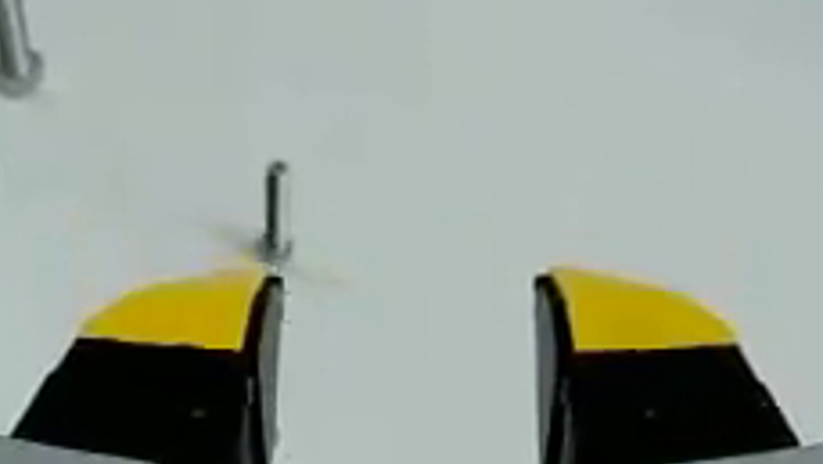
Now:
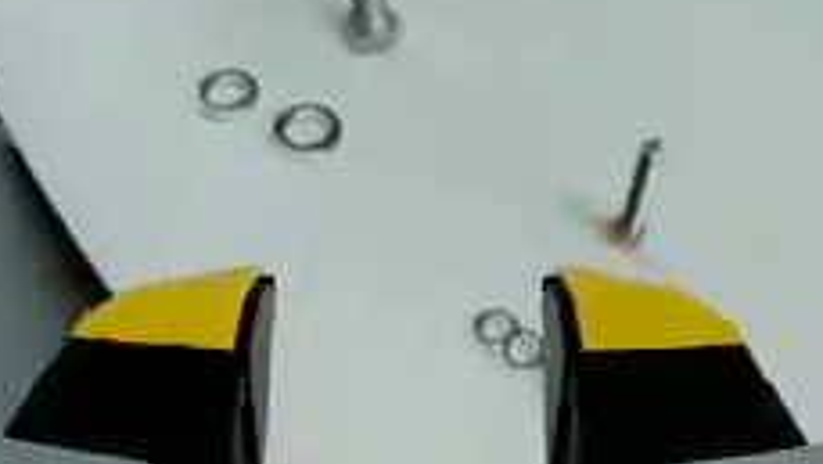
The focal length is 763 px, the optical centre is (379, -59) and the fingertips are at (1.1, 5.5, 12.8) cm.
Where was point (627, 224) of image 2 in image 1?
[271, 243]
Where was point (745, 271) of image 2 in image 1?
[401, 277]
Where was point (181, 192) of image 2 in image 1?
out of view
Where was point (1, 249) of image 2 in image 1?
out of view
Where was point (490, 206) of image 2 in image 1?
[134, 239]
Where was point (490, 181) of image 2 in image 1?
[137, 213]
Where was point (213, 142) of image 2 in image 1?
out of view
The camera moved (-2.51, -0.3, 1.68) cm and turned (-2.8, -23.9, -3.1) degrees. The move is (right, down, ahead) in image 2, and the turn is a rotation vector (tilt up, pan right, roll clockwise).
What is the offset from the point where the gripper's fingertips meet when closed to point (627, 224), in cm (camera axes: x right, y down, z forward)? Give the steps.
In image 1: (271, 243)
Lens distortion: too large to triangulate
Estimated depth ≈ 29.6 cm
Right of the camera ≈ 10.5 cm
Down from the camera ≈ 12.1 cm
Offset = (right, down, depth) − fingertips = (10.5, 12.1, 29.6) − (1.1, 5.5, 12.8) = (9.4, 6.6, 16.8) cm
Would the fingertips close on that exact spot? no
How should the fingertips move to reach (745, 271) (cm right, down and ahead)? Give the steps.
In image 1: (401, 277)
Lens distortion: too large to triangulate
Estimated depth ≈ 27.8 cm
Right of the camera ≈ 15.7 cm
Down from the camera ≈ 14.2 cm
Offset = (right, down, depth) − fingertips = (15.7, 14.2, 27.8) − (1.1, 5.5, 12.8) = (14.6, 8.7, 15.0) cm
Would the fingertips close on that exact spot? no
